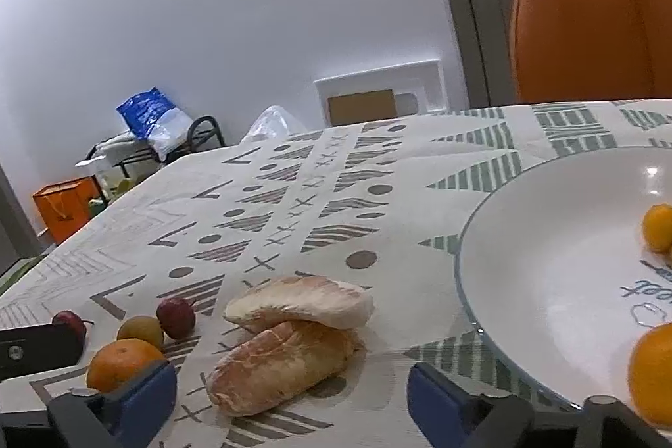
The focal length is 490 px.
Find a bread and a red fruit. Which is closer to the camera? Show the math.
Bread: at (277, 364), depth ≈ 22.2 cm
Red fruit: at (175, 314), depth ≈ 28.2 cm
Comparison: 22.2 < 28.2
Answer: bread
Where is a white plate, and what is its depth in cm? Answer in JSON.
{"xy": [559, 281], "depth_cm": 21.5}
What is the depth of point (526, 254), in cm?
22.5
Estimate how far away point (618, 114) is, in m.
0.364
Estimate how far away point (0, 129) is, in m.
2.399
